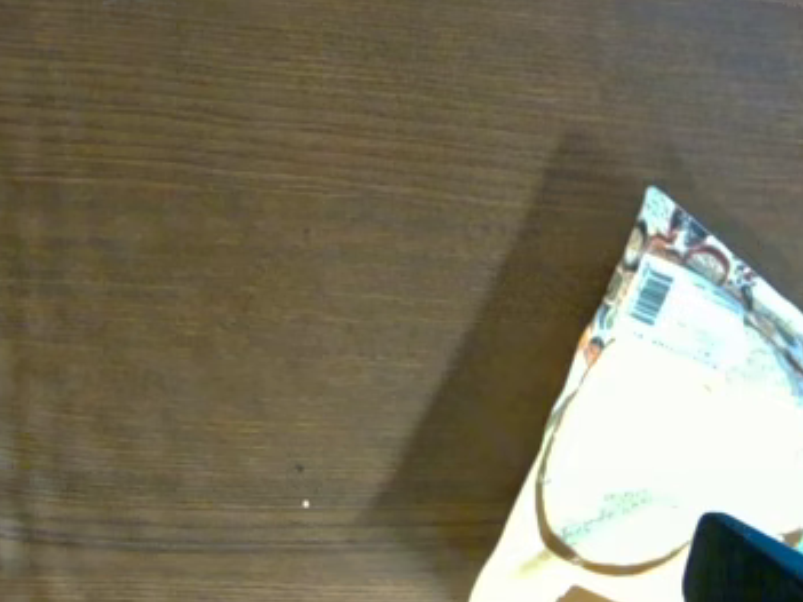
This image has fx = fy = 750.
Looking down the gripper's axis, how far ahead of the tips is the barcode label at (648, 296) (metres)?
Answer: 0.217 m.
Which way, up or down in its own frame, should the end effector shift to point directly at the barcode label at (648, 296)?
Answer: Down.
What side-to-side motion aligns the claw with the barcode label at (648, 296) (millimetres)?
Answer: 140 mm right.
